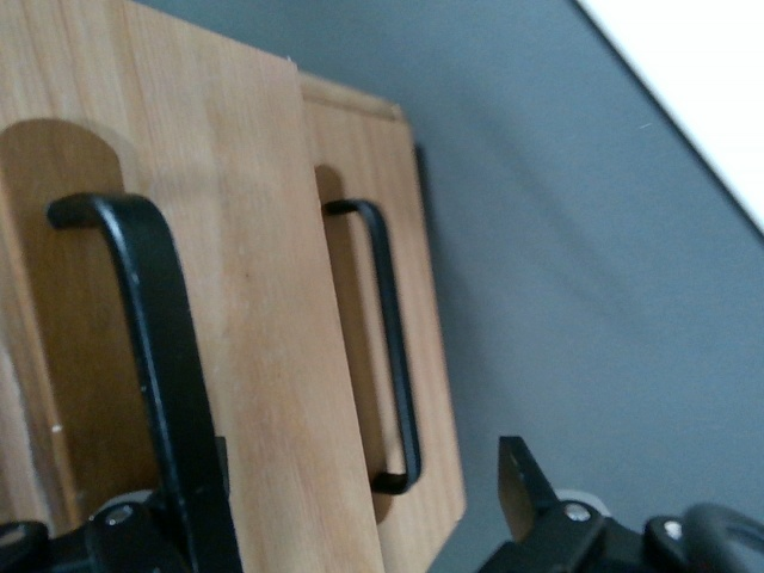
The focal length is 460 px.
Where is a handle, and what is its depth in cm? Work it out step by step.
Pixel: (134, 227)
Edge pixels: (97, 194), (237, 547)
Span in the image = √((237 - 97)² + (547 - 194)²) = 380 px
Actual span ≈ 9.0 cm
Depth = focal length × actual span / span in the image = 460 × 9.0 / 380 = 10.9 cm
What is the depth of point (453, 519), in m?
0.353
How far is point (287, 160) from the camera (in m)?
0.199
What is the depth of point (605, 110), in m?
0.291
